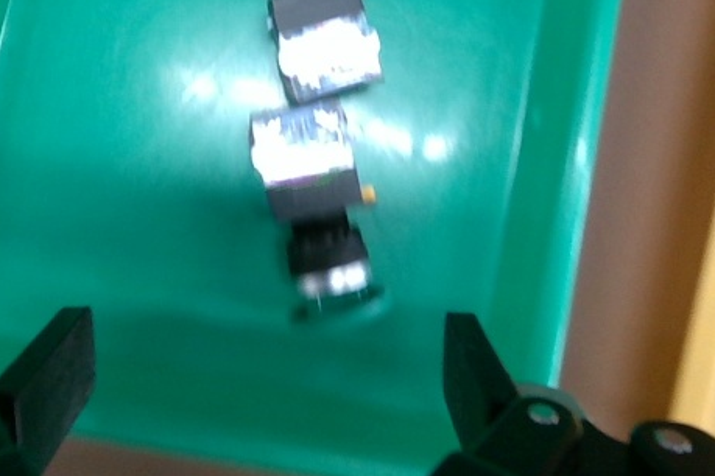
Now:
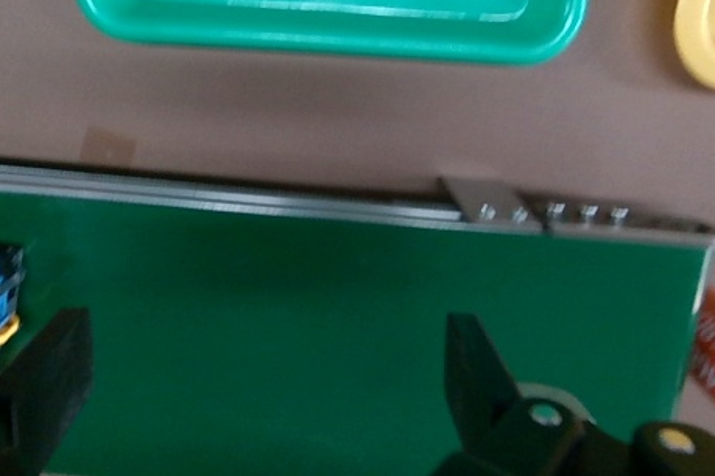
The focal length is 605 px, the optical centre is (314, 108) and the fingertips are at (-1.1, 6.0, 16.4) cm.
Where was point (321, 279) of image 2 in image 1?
out of view
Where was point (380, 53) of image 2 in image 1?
[269, 465]
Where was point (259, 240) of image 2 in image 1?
out of view
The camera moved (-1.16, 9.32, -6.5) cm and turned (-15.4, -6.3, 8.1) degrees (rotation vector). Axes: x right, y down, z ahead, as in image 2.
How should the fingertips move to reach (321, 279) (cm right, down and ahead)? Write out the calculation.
In image 1: out of view, so can't triangulate
Estimated depth ~ 27.1 cm
Right of the camera = (x - centre x) * depth / focal length = (321 - 314) * 27.1 / 605 = 0.3 cm
Down from the camera = (y - centre y) * depth / focal length = (279 - 108) * 27.1 / 605 = 7.7 cm
Offset = (right, down, depth) - fingertips = (0.3, 7.7, 27.1) - (-1.1, 6.0, 16.4) = (1.4, 1.7, 10.7) cm
Would closing now pinch that exact spot? no
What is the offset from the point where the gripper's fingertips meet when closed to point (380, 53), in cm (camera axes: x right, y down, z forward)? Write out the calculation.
In image 1: (269, 465)
Lens distortion: small
With the camera's turn undone = (269, 465) rotated by (15.4, 6.3, -8.1) degrees = (372, 270)
Parallax in y = 270 - 53 = 217 px
Pixels from centre = 270 - 108 = 162 px
Depth = (focal length * move down - pixels from centre * move ahead) / parallax = (605 * 9.32 - 162 * (-6.5)) / 217 = (5638.6 - (-1053)) / 217 = 6691.6 / 217 = 30.8 cm
Right of the camera = (x - centre x) * depth / focal length = (380 - 314) * 30.8 / 605 = 3.4 cm
Down from the camera = (y - centre y) * depth / focal length = (53 - 108) * 30.8 / 605 = -2.8 cm
Offset = (right, down, depth) - fingertips = (3.4, -2.8, 30.8) - (-1.1, 6.0, 16.4) = (4.5, -8.8, 14.4) cm
Would closing now pinch that exact spot? no
